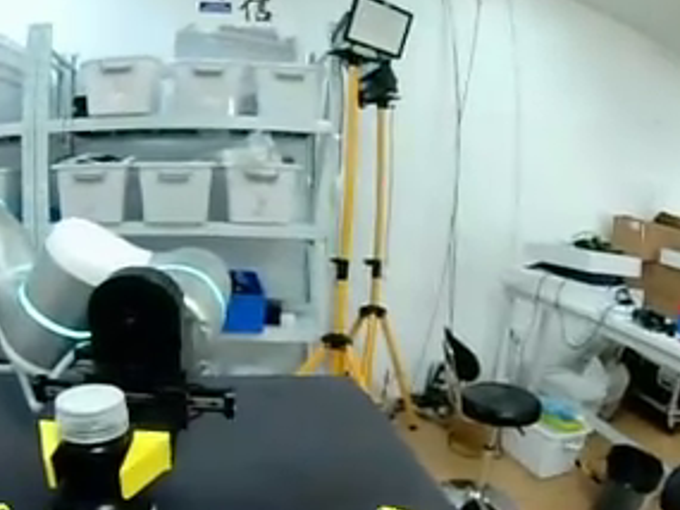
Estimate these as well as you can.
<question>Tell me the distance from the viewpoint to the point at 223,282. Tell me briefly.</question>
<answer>Estimated at 1.8 feet.</answer>
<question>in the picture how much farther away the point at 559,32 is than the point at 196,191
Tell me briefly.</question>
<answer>The point at 559,32 is 3.1 feet farther back.</answer>
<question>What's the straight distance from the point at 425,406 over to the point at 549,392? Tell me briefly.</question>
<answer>Close to 2.4 feet.</answer>
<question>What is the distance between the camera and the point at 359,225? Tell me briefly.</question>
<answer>Approximately 8.1 feet.</answer>
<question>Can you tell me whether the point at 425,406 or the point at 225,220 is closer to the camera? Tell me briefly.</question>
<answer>The point at 225,220 is closest.</answer>
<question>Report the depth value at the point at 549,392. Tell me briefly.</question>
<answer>Roughly 8.6 feet from the viewpoint.</answer>
